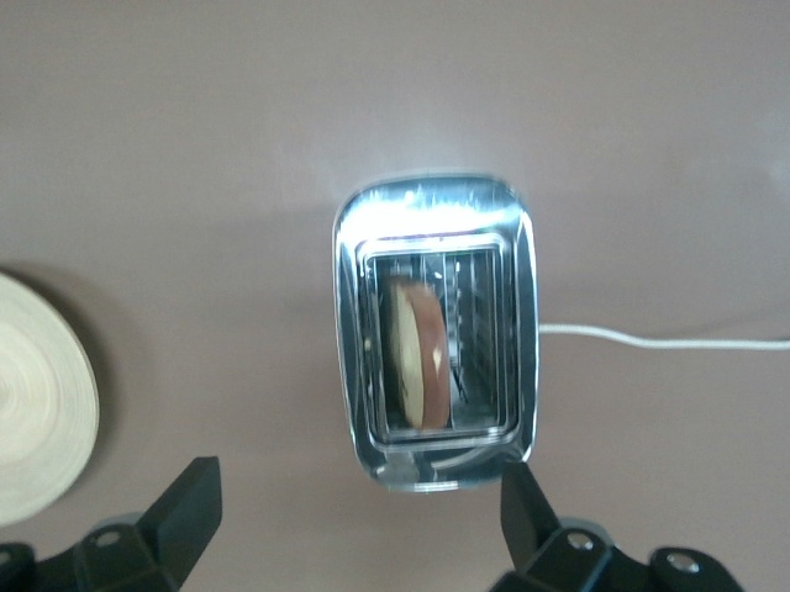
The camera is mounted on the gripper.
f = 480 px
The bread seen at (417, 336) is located 16.0 cm from the end effector's fingertips.
